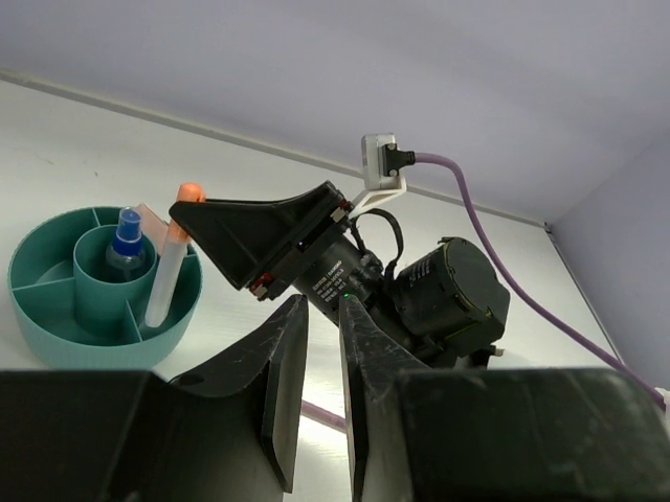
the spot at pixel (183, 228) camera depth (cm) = 29.8
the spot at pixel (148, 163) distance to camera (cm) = 56.3
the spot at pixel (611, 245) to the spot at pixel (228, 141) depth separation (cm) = 20.6
